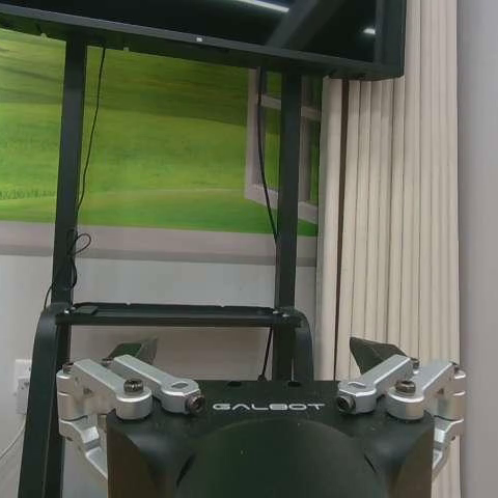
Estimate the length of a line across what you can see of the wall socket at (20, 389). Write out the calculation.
Actual size ≈ 12.9 cm
Endpoints: (19, 413), (23, 359)
Size in the image = √((23 − 19)² + (413 − 359)²) = 54 px
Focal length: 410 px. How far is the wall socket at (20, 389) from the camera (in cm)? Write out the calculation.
Depth = focal length × actual size / size in the image = 410 × 12.9 / 54 = 97.9 cm
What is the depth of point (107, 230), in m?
1.031
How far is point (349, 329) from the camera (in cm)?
98.2
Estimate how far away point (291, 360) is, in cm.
98.1
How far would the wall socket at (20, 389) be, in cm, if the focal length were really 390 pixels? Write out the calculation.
Depth = focal length × actual size / size in the image = 390 × 12.9 / 54 = 93.2 cm
